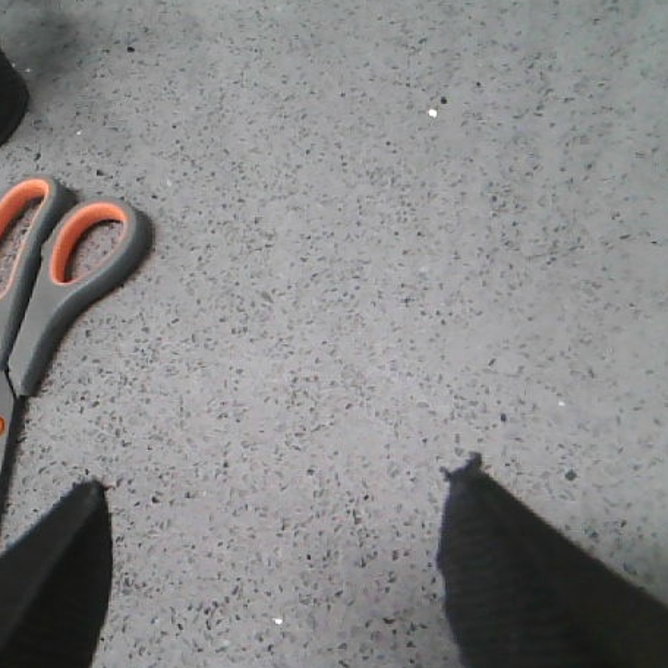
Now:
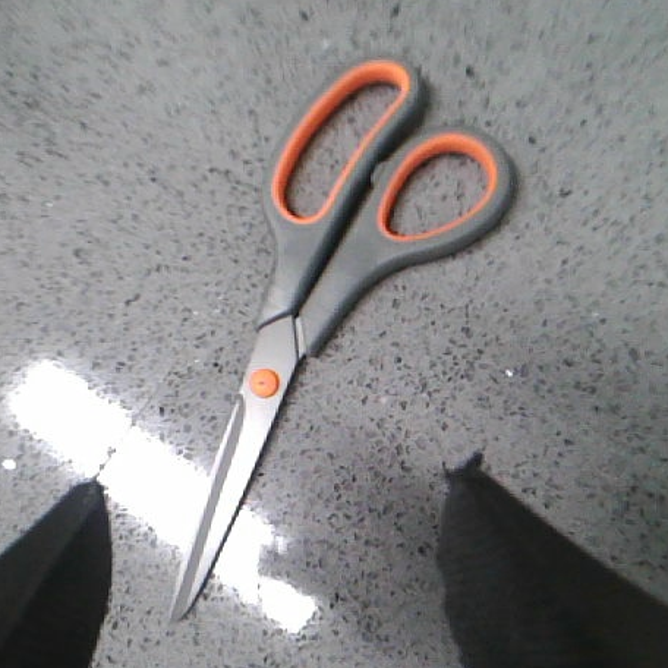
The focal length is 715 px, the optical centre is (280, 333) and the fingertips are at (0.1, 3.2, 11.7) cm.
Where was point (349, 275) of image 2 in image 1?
[40, 321]
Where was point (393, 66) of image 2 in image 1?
[35, 180]
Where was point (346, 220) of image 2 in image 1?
[29, 287]
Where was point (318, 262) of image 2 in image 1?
[13, 322]
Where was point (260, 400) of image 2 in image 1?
out of view
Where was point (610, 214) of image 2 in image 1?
[219, 219]
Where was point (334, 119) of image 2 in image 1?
[10, 234]
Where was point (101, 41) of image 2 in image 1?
out of view
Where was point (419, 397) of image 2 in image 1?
[123, 389]
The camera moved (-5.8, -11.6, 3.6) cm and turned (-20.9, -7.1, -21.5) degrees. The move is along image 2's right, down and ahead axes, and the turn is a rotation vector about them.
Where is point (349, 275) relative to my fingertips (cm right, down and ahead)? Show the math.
Same point in image 1: (40, 321)
Lens distortion: small
With the camera's turn undone = (40, 321) rotated by (20.9, 7.1, 21.5) degrees = (189, -23)
Parallax in y = -23 − 275 = -298 px
Pixels from centre = -23 − 333 = -356 px
Depth = (focal length × move down − pixels from centre × move ahead) ÷ parallax = (715 × (-11.6) − (-356) × 3.6) ÷ (-298) = (-8294 − (-1281.6)) ÷ (-298) = -7012.4 ÷ (-298) = 23.5 cm
Right of the camera = (x − centre x) × depth ÷ focal length = (349 − 280) × 23.5 ÷ 715 = 2.3 cm
Down from the camera = (y − centre y) × depth ÷ focal length = (275 − 333) × 23.5 ÷ 715 = -1.9 cm
Offset = (right, down, depth) − fingertips = (2.3, -1.9, 23.5) − (0.1, 3.2, 11.7) = (2.2, -5.1, 11.8) cm
Between the fingers? no
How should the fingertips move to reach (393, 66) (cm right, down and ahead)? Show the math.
Same point in image 1: (35, 180)
Lens distortion: small
With the camera's turn undone = (35, 180) rotated by (20.9, 7.1, 21.5) degrees = (231, -196)
Parallax in y = -196 − 66 = -262 px
Pixels from centre = -196 − 333 = -529 px
Depth = (focal length × move down − pixels from centre × move ahead) ÷ parallax = (715 × (-11.6) − (-529) × 3.6) ÷ (-262) = (-8294 − (-1904.4)) ÷ (-262) = -6389.6 ÷ (-262) = 24.4 cm
Right of the camera = (x − centre x) × depth ÷ focal length = (393 − 280) × 24.4 ÷ 715 = 3.9 cm
Down from the camera = (y − centre y) × depth ÷ focal length = (66 − 333) × 24.4 ÷ 715 = -9.1 cm
Offset = (right, down, depth) − fingertips = (3.9, -9.1, 24.4) − (0.1, 3.2, 11.7) = (3.8, -12.3, 12.7) cm
Between the fingers? no
